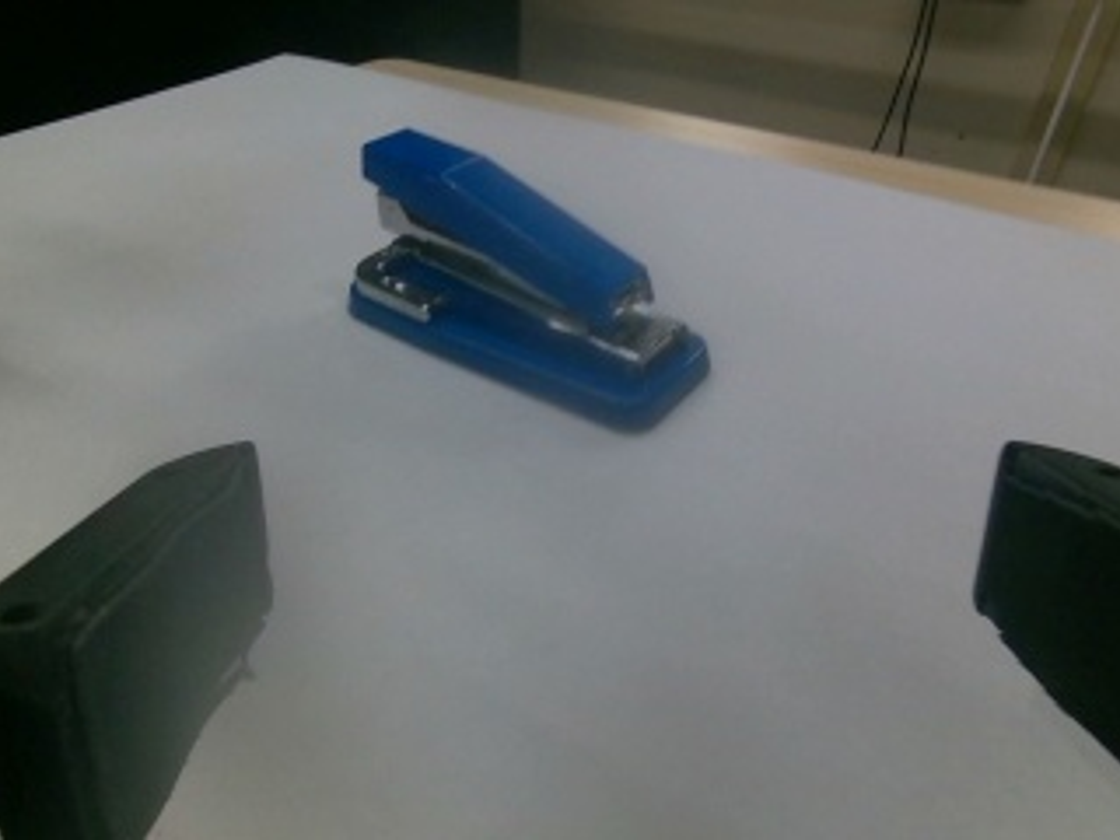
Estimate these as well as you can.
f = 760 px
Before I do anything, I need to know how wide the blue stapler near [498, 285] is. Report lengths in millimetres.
57
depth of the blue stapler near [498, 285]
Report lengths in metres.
0.253
